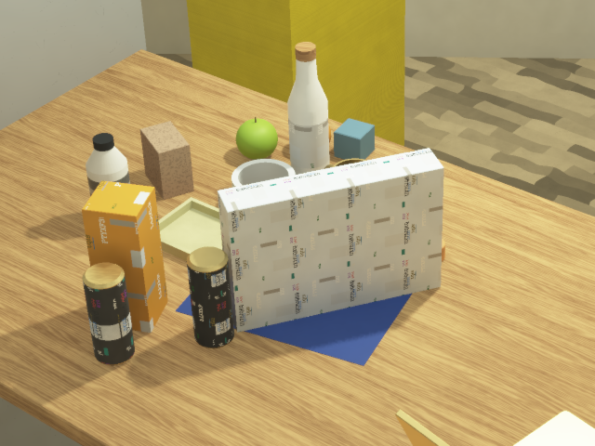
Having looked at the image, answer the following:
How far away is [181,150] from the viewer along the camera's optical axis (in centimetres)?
209.6

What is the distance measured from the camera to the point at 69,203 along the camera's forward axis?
6.998ft

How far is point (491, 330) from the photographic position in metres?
1.850

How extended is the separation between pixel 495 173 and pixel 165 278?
2033mm

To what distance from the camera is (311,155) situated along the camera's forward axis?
2100 millimetres

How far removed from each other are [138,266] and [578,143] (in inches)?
94.19

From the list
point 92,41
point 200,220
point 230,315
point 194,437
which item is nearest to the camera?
point 194,437

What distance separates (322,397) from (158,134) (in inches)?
22.22

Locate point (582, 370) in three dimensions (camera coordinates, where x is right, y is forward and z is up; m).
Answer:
(0.362, 1.779, -0.187)

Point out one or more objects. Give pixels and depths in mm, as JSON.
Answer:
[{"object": "box", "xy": [129, 245], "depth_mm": 1792}, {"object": "cube", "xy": [353, 139], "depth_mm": 2169}]

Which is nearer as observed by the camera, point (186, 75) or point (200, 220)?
point (200, 220)

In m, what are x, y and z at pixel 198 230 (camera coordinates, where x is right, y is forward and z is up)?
(-0.145, 2.054, -0.012)

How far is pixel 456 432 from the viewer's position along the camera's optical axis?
1.696 metres

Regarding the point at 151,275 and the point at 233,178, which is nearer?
the point at 151,275

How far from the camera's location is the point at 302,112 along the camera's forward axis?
6.751 ft

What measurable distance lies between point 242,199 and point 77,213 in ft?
1.400

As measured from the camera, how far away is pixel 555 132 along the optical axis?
4.016 meters

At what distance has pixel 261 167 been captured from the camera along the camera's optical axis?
6.959 ft
